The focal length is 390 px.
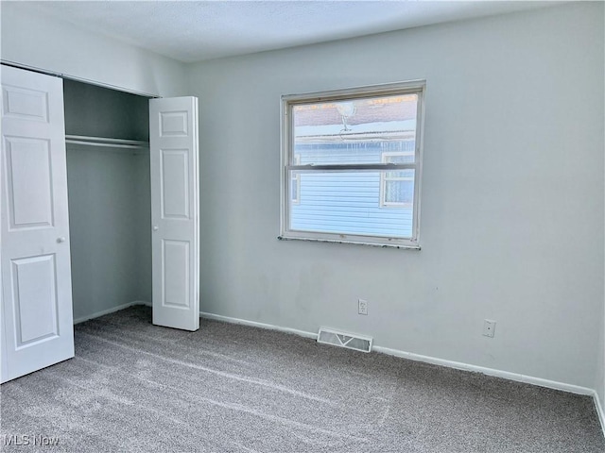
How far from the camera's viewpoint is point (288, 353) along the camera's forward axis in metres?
3.05

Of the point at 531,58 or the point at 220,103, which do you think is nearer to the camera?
the point at 531,58

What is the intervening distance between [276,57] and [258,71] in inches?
7.9

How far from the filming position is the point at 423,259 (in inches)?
114

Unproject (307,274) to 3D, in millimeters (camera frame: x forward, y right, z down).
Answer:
(3336, 44, 407)

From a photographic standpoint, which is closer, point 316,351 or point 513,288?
point 513,288

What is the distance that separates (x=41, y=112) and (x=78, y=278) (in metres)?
1.68

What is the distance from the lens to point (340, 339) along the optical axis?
3.21 m

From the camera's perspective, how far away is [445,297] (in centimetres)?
283

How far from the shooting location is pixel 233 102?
3504 millimetres

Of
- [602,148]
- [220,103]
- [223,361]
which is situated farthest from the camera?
[220,103]

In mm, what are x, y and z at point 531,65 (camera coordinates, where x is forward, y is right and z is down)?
(2471, 1447, -1017)

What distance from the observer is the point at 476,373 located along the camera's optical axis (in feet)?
9.02

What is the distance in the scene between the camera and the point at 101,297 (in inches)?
153

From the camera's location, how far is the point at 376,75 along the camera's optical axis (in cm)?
292

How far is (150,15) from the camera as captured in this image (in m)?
2.59

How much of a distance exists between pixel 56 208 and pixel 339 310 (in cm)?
225

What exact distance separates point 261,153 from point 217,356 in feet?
5.62

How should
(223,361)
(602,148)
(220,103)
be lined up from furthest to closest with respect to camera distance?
(220,103)
(223,361)
(602,148)

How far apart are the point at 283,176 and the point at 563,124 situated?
2.03m

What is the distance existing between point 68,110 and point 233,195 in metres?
1.67

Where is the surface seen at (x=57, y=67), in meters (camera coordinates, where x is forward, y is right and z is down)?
(2.70, -1.69, -1.10)

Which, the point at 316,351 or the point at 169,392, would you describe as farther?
the point at 316,351
